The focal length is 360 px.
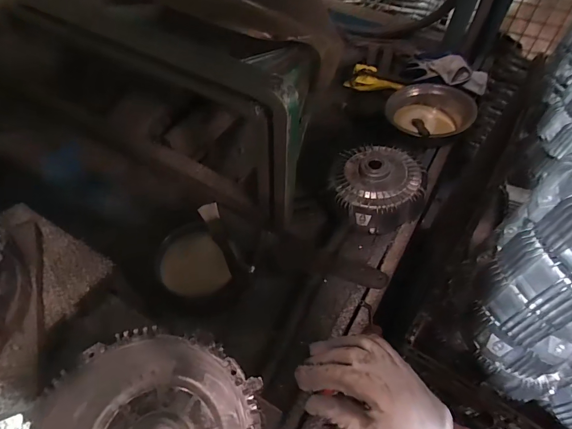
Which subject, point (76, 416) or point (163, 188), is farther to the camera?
point (163, 188)

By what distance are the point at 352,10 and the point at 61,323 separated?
116.3cm

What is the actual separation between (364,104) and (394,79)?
4.63 inches

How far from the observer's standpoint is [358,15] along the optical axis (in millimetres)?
1131

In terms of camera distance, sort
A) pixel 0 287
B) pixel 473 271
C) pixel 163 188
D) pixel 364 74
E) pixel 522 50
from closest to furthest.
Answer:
1. pixel 0 287
2. pixel 473 271
3. pixel 163 188
4. pixel 364 74
5. pixel 522 50

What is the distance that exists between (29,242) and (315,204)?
488mm

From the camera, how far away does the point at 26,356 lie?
1.187 ft

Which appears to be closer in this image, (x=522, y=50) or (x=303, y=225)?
(x=303, y=225)

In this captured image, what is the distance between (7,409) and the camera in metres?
0.33

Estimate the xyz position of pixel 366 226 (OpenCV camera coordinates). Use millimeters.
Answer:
(149, 23, 667)

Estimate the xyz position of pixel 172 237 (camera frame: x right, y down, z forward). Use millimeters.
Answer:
(-199, 41, 624)

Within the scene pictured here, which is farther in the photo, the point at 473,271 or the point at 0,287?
the point at 473,271

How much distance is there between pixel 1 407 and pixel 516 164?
88.6 centimetres

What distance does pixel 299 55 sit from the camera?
0.53 m

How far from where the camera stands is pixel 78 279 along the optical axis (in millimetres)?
426

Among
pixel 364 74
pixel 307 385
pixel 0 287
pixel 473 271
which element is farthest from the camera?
pixel 364 74

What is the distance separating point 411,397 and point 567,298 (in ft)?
0.75

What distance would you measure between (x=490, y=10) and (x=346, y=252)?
64.4cm

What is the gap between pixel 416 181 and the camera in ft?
2.16

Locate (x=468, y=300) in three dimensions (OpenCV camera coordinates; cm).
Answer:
(26.6, 12.5, 52.0)

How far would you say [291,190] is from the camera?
1.759 ft

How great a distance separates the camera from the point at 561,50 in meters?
0.83

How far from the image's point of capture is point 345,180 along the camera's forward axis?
674mm
